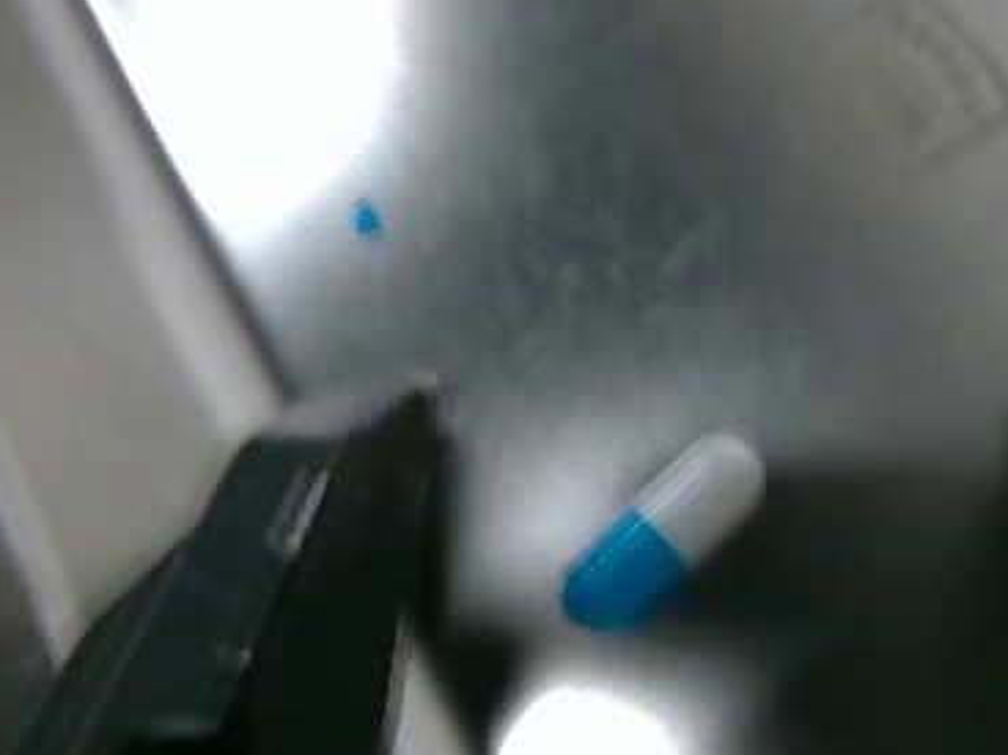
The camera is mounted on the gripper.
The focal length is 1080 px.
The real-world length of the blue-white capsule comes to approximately 2.3 cm.
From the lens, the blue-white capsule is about 10.0 cm away.
